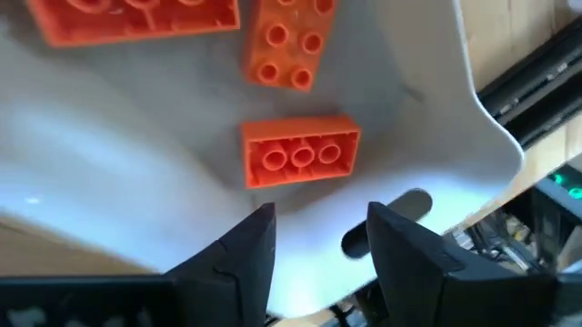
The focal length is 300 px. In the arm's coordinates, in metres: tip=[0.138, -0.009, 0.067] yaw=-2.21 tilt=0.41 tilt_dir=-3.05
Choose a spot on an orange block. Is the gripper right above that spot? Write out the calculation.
Orange block: at (297, 149)
Where the gripper would land: (284, 128)
Error right in the image ≈ 0.005 m
Error up in the image ≈ -0.009 m
Image right, in the arm's axes = (cos(yaw), sin(yaw)) = (cos(-2.21), sin(-2.21)) = (-0.597, -0.803)
Image up, in the arm's axes = (-sin(yaw), cos(yaw)) = (0.803, -0.597)
Move = error right × image right + error up × image up = 0.005 × (-0.597, -0.803) + (-0.009) × (0.803, -0.597) = (-0.010, 0.001) m
Goal = tip + move = (0.138, -0.009) + (-0.010, 0.001) = (0.128, -0.008) m
Distance to move = √((-0.010)² + 0.001²) = 0.010 m
Lined up (within 0.02 m)? 0.010 < 0.02, so yes
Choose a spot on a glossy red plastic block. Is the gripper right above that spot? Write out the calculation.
Glossy red plastic block: at (77, 23)
Where the gripper would land: (284, 128)
Error right in the image ≈ -0.074 m
Error up in the image ≈ 0.059 m
Image right, in the arm's axes = (cos(yaw), sin(yaw)) = (cos(-2.21), sin(-2.21)) = (-0.597, -0.803)
Image up, in the arm's axes = (-sin(yaw), cos(yaw)) = (0.803, -0.597)
Move = error right × image right + error up × image up = -0.074 × (-0.597, -0.803) + 0.059 × (0.803, -0.597) = (0.092, 0.024) m
Goal = tip + move = (0.138, -0.009) + (0.092, 0.024) = (0.230, 0.015) m
Distance to move = √(0.092² + 0.024²) = 0.095 m
Lined up (within 0.02 m)? 0.095 ≥ 0.02, so no
